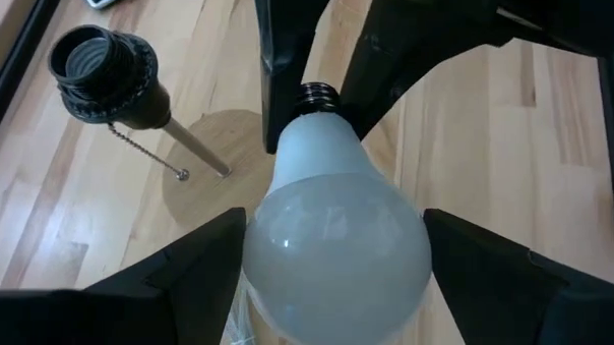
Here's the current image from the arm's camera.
Is it false that the bulb is closer to the camera than the black socket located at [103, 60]?
no
To set a cup down as far from the black socket as possible, which side of the image should it go on, right or left?
right
If you removed whichever of the black socket or the bulb is further left in the image, which would remain?
the bulb
Should the photographer's focus distance for the bulb be set farther or nearer compared with that for the black socket?
nearer
